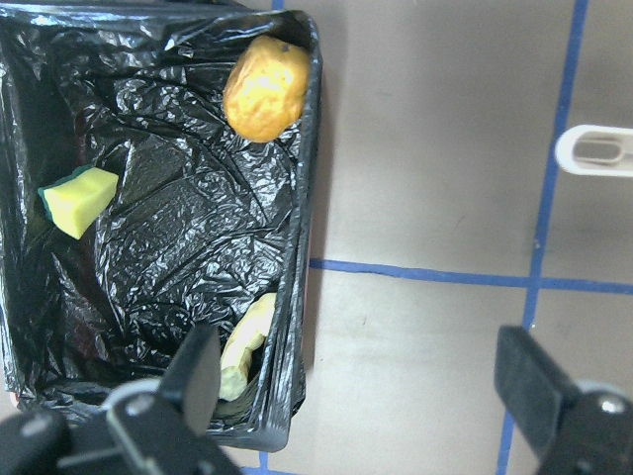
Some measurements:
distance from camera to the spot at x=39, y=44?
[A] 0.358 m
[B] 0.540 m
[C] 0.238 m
A
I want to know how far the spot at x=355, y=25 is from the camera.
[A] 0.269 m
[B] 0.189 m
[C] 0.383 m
C
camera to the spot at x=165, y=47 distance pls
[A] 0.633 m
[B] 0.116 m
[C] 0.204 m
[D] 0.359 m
D
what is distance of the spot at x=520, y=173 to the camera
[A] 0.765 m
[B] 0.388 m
B
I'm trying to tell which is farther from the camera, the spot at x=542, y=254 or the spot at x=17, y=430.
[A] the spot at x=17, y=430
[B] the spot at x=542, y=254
B
